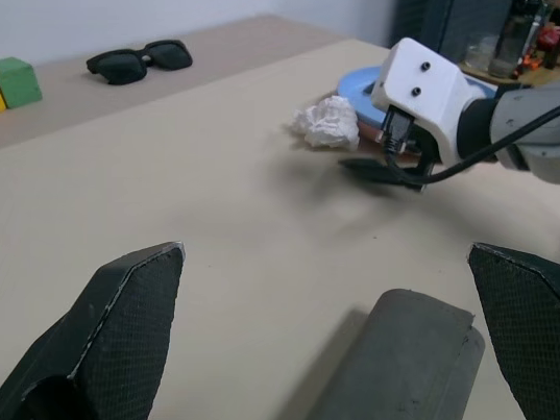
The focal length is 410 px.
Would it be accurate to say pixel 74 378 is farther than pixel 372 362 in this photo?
No

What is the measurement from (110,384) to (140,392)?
0.036 feet

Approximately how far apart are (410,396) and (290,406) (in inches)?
2.45

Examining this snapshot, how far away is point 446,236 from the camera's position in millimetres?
318

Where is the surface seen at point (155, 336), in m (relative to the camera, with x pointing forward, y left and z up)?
(0.082, 0.025, -0.025)

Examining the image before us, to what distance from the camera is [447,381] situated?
0.603 feet

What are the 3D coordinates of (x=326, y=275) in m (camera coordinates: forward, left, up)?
(0.278, -0.032, -0.045)

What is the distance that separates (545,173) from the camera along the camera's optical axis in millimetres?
267

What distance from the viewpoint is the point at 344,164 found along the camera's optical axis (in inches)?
15.59

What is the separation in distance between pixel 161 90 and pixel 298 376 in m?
0.416

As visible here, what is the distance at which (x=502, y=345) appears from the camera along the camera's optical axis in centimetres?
8.7

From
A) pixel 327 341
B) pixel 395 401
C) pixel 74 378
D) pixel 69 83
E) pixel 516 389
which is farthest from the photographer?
pixel 69 83

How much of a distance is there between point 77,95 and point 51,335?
0.503m

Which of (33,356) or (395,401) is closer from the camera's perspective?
(33,356)

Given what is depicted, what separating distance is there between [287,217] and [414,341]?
0.500 feet

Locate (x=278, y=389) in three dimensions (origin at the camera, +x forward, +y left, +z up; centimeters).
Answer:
(21.2, 0.1, -9.5)

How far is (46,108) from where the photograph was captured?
18.22 inches

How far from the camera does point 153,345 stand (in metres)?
0.080

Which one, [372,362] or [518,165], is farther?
[518,165]

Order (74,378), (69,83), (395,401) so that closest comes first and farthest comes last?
(74,378) < (395,401) < (69,83)

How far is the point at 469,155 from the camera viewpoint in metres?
0.279

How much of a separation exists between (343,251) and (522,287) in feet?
0.722

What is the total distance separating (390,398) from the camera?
0.175 meters
